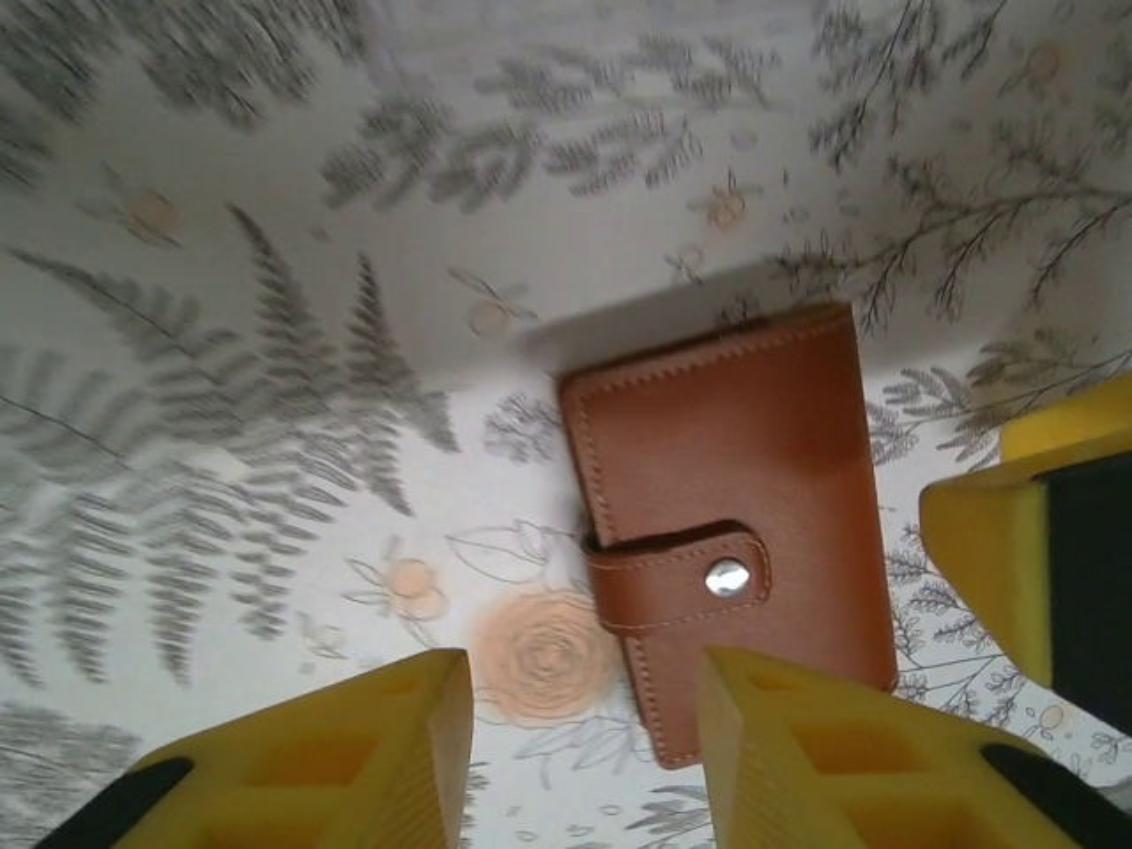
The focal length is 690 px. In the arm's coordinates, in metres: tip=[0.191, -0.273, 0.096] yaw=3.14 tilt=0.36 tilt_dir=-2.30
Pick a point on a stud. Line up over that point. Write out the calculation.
Stud: pixel (724, 573)
Where the gripper would land: (501, 505)
Gap right in the image ≈ 0.049 m
Gap up in the image ≈ -0.014 m
Image right, in the arm's axes = (cos(yaw), sin(yaw)) = (cos(3.14), sin(3.14)) = (-1.000, 0.002)
Image up, in the arm's axes = (-sin(yaw), cos(yaw)) = (-0.002, -1.000)
Move = gap right × image right + gap up × image up = 0.049 × (-1.000, 0.002) + (-0.014) × (-0.002, -1.000) = (-0.049, 0.014) m
Goal = tip + move = (0.191, -0.273) + (-0.049, 0.014) = (0.142, -0.259) m
Distance to move = √((-0.049)² + 0.014²) = 0.051 m
Already lined up (within 0.02 m)? 0.051 ≥ 0.02, so no
